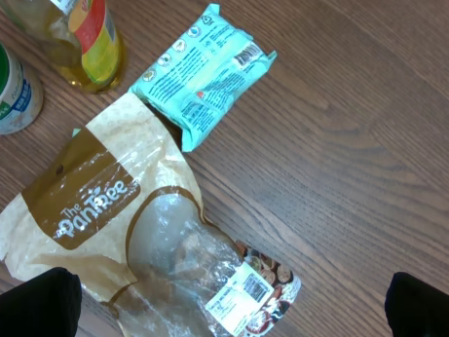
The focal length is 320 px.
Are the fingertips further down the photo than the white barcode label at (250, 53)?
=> Yes
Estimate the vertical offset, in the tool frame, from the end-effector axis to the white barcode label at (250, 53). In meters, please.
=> Up: 0.046 m
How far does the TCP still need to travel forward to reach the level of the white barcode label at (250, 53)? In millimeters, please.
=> 233 mm
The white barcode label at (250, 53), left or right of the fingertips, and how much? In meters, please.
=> Right: 0.020 m
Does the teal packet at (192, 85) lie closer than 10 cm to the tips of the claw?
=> No
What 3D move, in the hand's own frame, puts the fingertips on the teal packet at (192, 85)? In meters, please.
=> Left: 0.031 m, up: 0.022 m, forward: 0.205 m
